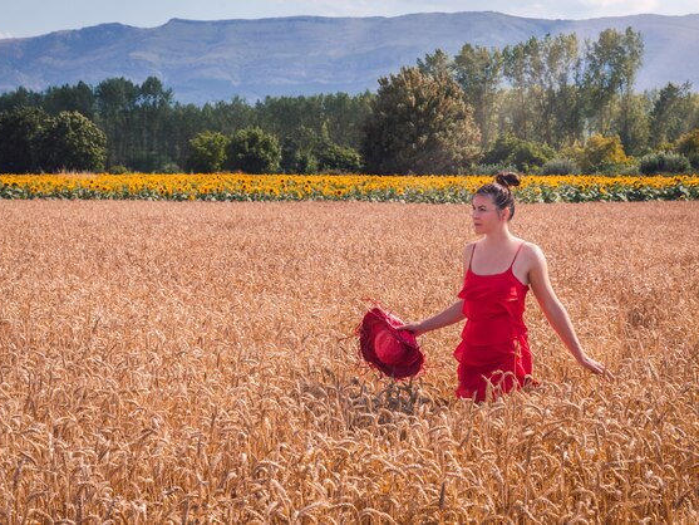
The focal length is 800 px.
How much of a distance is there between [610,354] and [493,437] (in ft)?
6.90

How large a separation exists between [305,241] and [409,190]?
1414cm

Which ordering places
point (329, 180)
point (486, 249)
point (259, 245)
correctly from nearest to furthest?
point (486, 249) → point (259, 245) → point (329, 180)

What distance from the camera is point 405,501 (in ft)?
8.57

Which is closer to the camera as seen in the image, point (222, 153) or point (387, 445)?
point (387, 445)

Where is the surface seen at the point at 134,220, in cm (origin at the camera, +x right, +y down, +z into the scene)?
(-421, -82, 1552)

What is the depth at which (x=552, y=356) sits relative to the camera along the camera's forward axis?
479 cm

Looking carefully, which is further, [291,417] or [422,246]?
[422,246]

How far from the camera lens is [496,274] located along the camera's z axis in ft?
13.1

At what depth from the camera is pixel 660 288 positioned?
7.44m

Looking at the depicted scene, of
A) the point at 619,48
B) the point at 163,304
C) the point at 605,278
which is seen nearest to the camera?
the point at 163,304

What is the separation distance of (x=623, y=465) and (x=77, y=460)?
191 cm

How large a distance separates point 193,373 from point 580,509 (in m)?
2.16

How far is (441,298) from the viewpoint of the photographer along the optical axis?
670 cm

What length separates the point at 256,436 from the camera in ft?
10.4

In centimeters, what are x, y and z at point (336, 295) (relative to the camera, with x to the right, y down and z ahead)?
(-11, 29, 695)

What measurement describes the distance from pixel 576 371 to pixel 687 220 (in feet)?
48.5

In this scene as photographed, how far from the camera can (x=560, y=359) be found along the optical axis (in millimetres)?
4718

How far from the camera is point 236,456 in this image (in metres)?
2.96

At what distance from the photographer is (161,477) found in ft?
9.31

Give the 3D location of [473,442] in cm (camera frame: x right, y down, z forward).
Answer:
(51, 74, 326)

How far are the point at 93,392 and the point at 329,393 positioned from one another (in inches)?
45.5

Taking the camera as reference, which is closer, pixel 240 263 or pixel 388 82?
pixel 240 263
